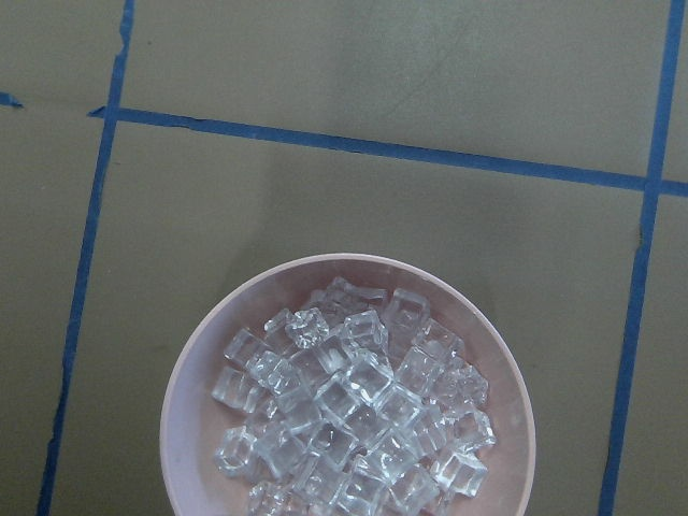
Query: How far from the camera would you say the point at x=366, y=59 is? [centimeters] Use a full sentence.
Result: The distance between the lens and the point at x=366, y=59 is 37.1 cm.
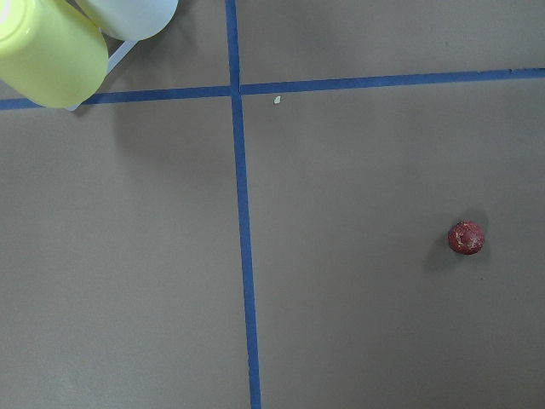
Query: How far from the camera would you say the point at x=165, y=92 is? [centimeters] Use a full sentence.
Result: The distance between the lens and the point at x=165, y=92 is 37.5 cm.
